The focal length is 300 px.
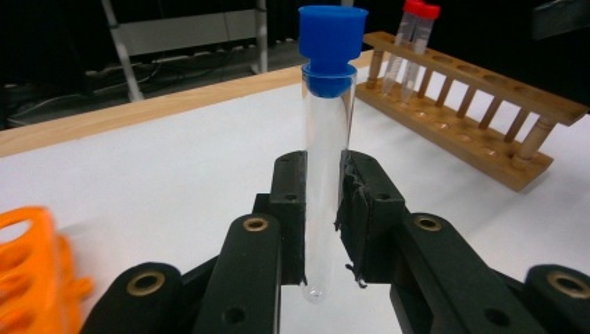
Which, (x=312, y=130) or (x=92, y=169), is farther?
(x=92, y=169)

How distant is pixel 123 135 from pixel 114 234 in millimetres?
144

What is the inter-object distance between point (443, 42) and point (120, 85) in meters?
1.69

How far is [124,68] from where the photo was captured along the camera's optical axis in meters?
1.47

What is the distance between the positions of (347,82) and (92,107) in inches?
73.23

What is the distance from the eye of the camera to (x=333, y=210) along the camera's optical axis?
0.294 ft

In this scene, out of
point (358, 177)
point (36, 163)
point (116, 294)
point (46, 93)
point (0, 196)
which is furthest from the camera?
point (46, 93)

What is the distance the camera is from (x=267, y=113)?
1.285 ft

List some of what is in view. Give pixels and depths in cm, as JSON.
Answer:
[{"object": "blue cap", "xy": [331, 36], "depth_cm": 6.2}]

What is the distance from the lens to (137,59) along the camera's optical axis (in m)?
1.89

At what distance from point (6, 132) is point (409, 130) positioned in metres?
0.50

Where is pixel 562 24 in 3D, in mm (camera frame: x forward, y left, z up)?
(239, -213, 114)

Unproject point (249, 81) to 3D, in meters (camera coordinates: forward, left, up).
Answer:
(0.507, 0.076, 0.145)

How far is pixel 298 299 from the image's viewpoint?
205 millimetres

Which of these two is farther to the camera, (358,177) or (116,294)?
(358,177)

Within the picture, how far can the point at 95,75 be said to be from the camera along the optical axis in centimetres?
182.1

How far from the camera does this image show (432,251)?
63mm

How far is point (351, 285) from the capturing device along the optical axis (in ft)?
0.71
